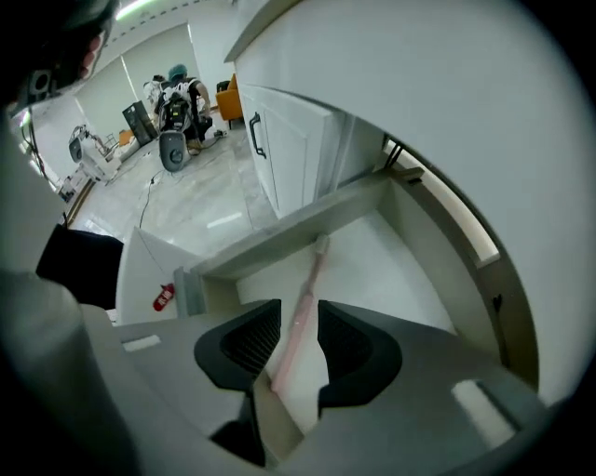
Input: What's the camera depth reading for the thin pink toothbrush at column 304, row 296?
Output: 5.7 in.
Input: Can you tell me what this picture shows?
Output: A gripper is reaching into an open white drawer that holds a pink toothbrush, with people and equipment in the room behind.
Input: Say which is more distant from the camera: the surface at column 199, row 167 or the open drawer at column 382, row 256.
Output: The surface at column 199, row 167.
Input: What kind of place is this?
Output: It's a bright indoor room with a shiny, light-coloured floor and white cabinets.
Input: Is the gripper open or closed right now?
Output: It's open.
Input: Give the 3D distance separating the surface at column 283, row 146 and the thin pink toothbrush at column 304, row 296.
Output: 8.6 in.
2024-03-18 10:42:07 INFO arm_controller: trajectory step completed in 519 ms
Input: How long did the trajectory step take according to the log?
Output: The trajectory step took 519 ms.
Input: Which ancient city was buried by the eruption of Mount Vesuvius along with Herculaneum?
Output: Pompeii
